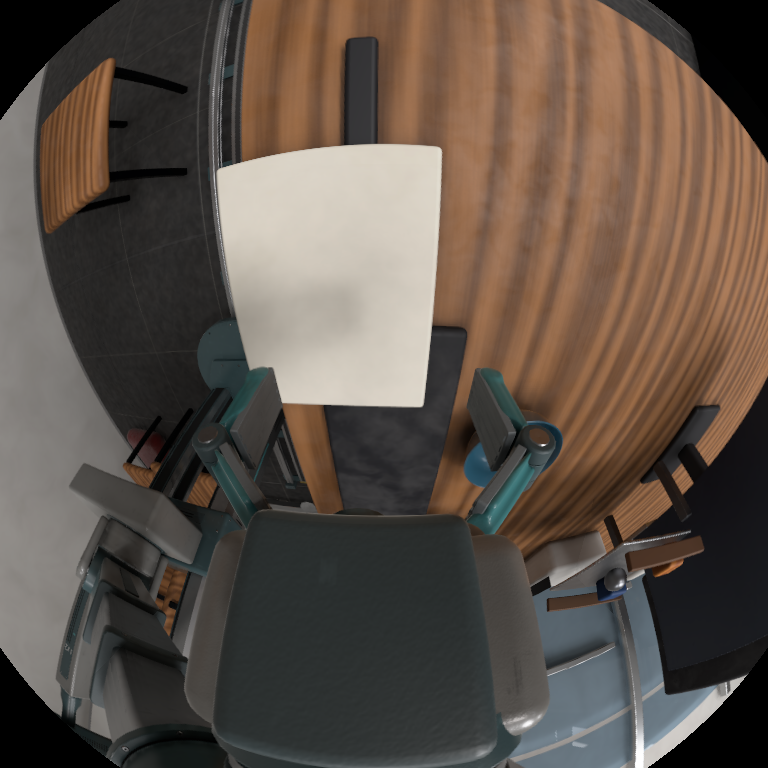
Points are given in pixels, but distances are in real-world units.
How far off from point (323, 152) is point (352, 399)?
0.262m

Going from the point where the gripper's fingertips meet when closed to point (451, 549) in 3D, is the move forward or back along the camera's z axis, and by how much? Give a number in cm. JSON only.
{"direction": "back", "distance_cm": 10.6}

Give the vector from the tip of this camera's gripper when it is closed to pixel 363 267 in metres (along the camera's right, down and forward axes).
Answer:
(-0.014, -0.107, 0.103)

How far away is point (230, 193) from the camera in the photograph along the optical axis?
193mm

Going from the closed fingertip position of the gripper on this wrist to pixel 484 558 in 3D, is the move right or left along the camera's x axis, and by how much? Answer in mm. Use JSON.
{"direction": "right", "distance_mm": 25}

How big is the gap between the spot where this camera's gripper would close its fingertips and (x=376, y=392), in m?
0.185

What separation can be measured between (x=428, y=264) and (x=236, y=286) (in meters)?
0.192

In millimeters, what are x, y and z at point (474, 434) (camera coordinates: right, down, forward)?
(122, 68, 361)

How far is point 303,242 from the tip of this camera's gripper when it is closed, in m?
0.171

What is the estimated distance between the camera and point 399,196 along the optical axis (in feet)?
0.659

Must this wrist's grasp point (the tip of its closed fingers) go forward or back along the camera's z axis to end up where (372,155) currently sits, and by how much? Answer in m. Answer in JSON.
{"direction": "forward", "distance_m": 0.043}

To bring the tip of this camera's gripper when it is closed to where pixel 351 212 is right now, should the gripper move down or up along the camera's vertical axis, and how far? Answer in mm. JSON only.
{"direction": "up", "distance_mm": 149}

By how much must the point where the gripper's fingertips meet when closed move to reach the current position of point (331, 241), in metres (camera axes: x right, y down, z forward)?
(-0.042, -0.128, 0.089)

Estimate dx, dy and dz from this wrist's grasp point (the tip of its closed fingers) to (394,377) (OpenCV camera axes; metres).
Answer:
(0.017, -0.008, 0.172)

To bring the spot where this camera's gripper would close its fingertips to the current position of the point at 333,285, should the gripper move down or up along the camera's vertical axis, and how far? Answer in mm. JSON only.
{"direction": "up", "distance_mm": 94}

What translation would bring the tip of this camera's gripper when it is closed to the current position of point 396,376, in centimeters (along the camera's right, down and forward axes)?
(1.9, -0.9, 17.1)

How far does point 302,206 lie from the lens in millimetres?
206

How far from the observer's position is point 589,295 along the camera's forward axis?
0.862 feet

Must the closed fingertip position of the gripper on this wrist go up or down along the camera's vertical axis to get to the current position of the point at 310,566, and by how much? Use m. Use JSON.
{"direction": "down", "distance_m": 0.021}

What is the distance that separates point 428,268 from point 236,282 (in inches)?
7.50
